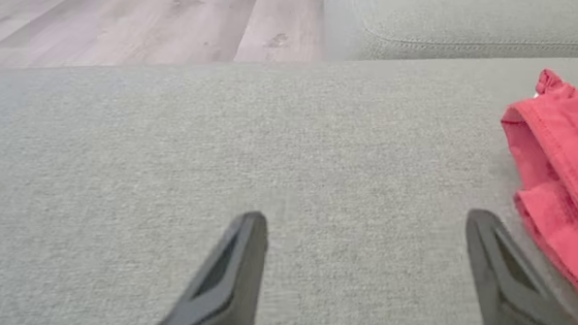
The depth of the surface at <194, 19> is 180.3 centimeters.
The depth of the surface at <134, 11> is 189.4 centimeters.
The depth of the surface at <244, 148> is 28.5 centimeters.
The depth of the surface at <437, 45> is 58.2 centimeters.
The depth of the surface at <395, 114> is 31.0 centimeters.
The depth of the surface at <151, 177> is 26.5 centimeters.
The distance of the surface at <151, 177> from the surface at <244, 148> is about 5.1 centimeters.
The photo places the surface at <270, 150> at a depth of 28.1 centimeters.
